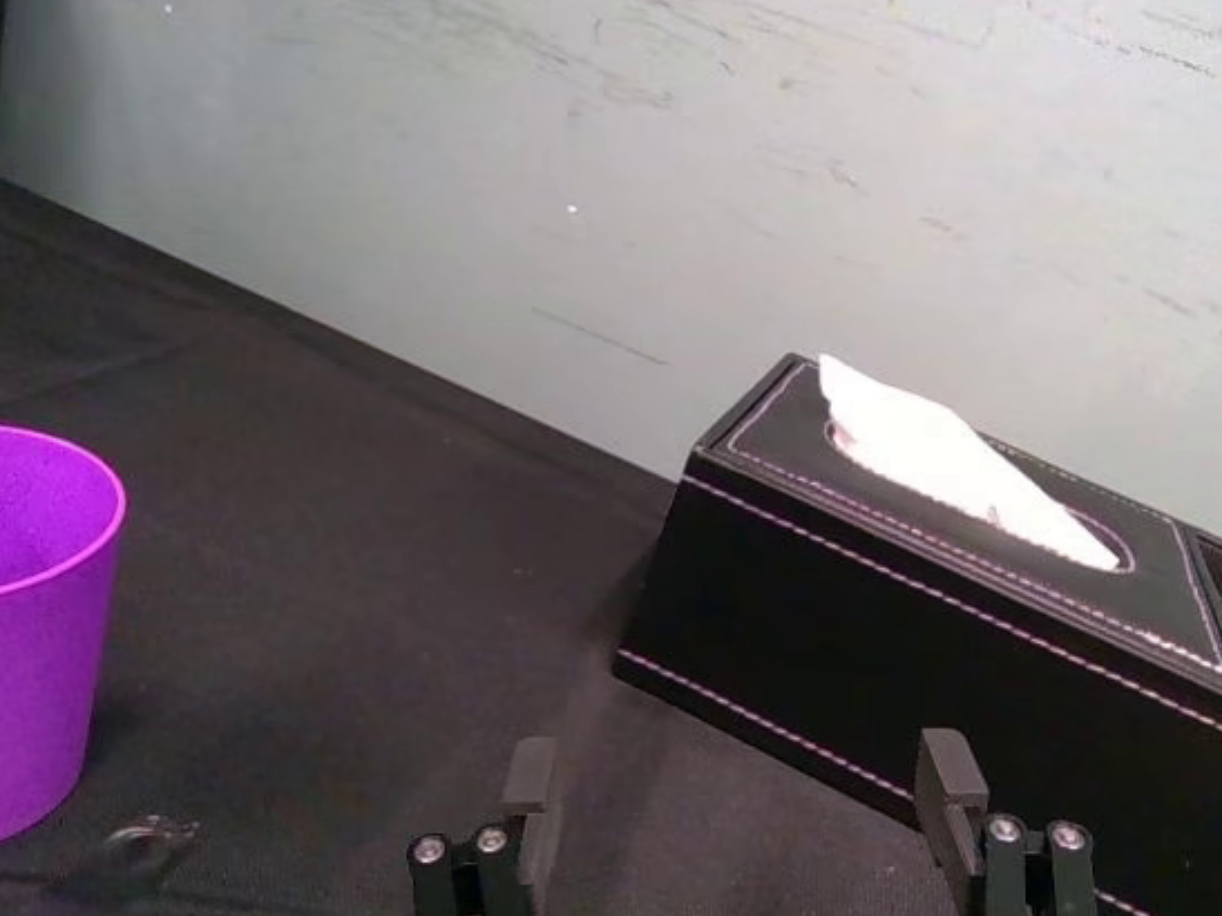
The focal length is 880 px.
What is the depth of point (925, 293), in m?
0.62
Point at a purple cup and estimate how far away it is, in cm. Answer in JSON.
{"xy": [25, 626], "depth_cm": 16.9}
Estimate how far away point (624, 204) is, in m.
0.67
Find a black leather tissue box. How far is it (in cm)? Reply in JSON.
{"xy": [968, 631], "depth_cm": 25.9}
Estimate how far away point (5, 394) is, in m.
0.34
